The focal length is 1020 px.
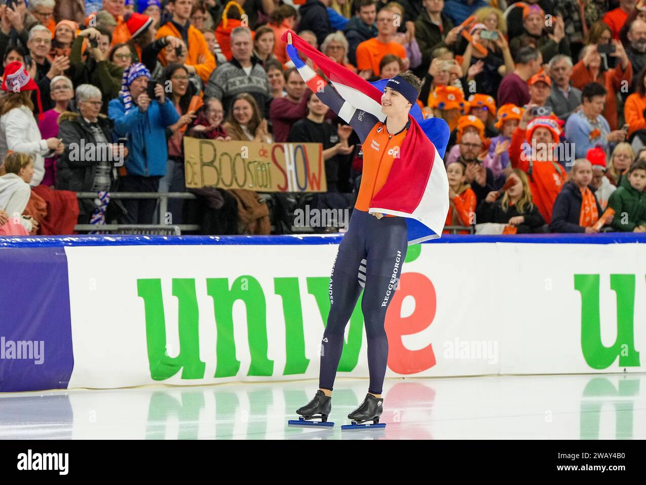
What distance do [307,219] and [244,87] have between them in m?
1.76

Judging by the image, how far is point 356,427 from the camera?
629cm

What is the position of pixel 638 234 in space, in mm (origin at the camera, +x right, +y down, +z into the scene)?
(3152, -83, 10201)

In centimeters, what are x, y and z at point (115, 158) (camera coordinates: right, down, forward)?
(-214, -86, 1052)

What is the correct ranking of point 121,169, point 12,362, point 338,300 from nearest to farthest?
point 338,300 < point 12,362 < point 121,169

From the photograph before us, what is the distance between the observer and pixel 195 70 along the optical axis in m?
11.8

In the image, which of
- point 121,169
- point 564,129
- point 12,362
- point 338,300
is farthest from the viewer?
point 564,129

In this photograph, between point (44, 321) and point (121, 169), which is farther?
point (121, 169)

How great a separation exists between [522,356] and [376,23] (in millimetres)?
6101

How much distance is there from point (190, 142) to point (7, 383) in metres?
3.67

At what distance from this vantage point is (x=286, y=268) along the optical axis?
9195mm

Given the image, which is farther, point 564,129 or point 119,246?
point 564,129

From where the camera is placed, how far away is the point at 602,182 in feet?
42.0

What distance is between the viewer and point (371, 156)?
6637 millimetres

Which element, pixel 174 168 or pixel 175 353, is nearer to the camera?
pixel 175 353

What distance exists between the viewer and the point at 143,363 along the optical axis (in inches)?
337

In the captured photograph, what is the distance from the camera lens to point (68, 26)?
441 inches

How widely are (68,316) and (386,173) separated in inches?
127

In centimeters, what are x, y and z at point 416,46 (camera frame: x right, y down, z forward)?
(127, -267, 1395)

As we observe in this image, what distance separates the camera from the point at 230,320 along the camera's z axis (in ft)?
29.2

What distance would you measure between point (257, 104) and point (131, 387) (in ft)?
13.8

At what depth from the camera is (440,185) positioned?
6708 millimetres

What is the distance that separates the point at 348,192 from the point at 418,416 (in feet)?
17.2
